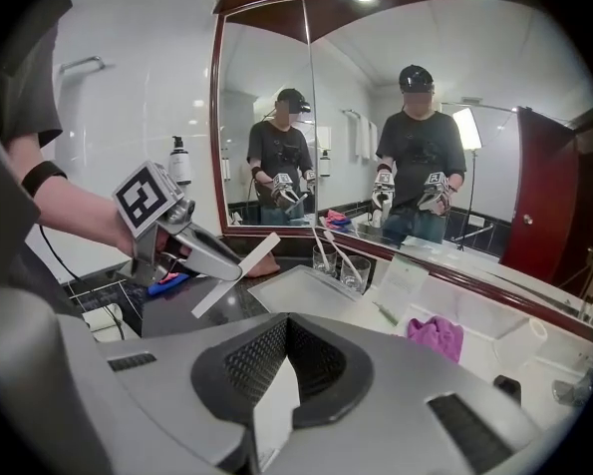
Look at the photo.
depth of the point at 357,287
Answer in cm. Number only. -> 39.8
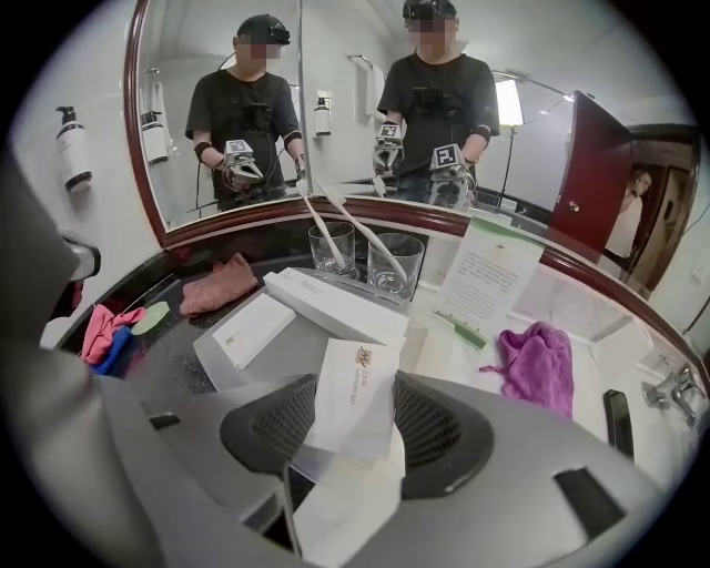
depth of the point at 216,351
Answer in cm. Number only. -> 14.2
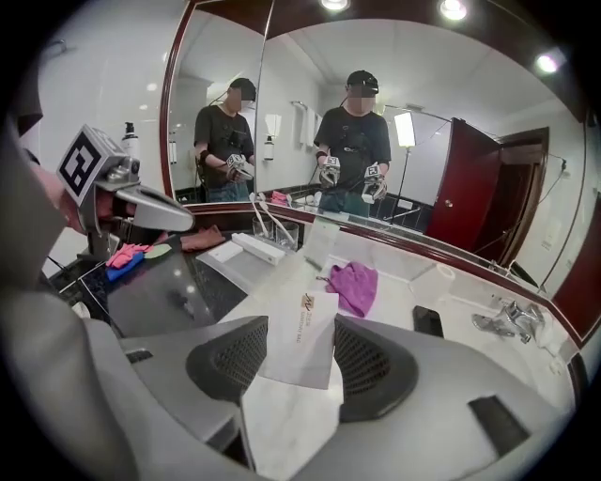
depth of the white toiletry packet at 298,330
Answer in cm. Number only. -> 10.0
